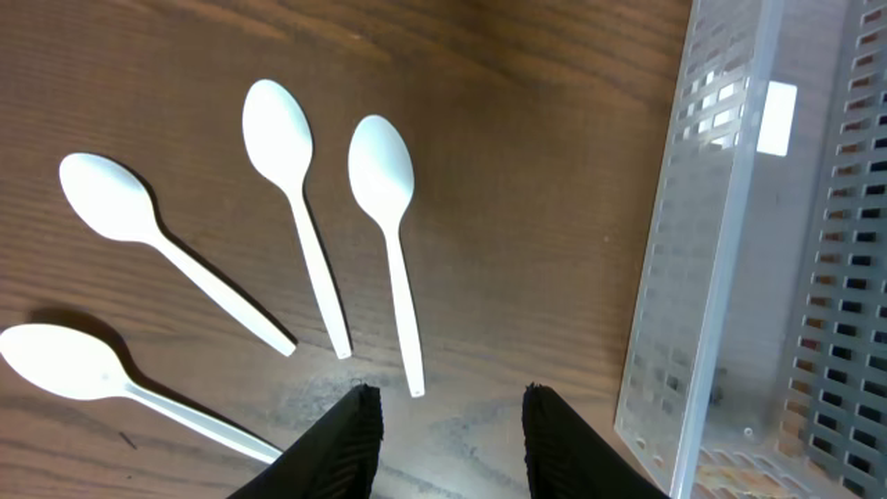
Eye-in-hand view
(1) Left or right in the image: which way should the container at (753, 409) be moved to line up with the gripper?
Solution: Left.
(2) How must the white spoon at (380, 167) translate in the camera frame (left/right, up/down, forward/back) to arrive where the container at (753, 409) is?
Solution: 0.240 m right, 0.154 m down and 0.023 m forward.
